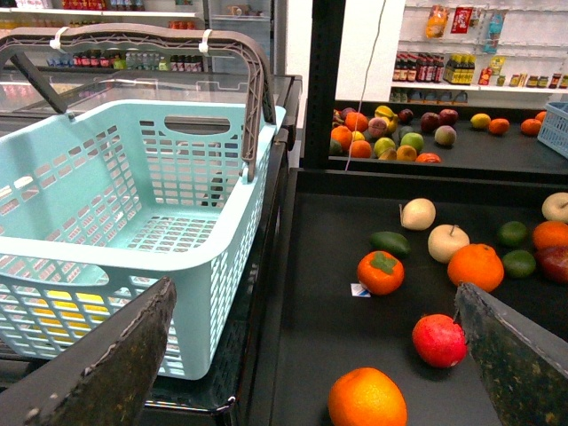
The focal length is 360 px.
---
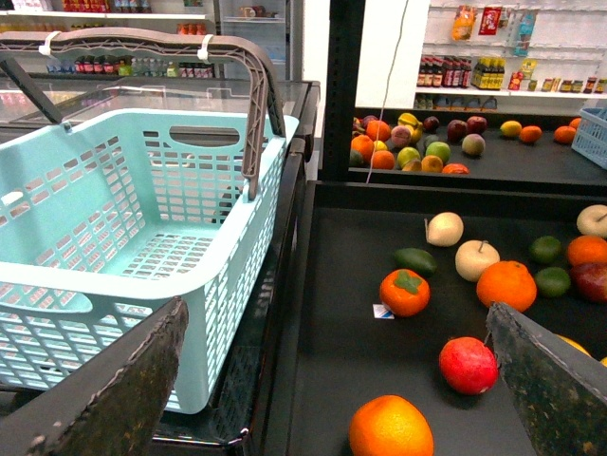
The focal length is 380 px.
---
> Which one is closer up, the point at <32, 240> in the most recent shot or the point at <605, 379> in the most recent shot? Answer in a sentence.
I'd say the point at <605, 379> in the most recent shot.
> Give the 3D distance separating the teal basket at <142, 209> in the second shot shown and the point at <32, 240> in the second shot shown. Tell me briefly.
Somewhere around 20.4 centimeters.
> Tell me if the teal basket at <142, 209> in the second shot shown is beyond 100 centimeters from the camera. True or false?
False.
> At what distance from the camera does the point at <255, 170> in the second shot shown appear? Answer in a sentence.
I'd say 29.7 centimeters.
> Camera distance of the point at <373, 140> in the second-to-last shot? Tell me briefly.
141.6 centimeters from the camera.
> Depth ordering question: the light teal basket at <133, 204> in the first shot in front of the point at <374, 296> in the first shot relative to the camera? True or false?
True.
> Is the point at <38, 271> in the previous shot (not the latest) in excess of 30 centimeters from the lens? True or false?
True.
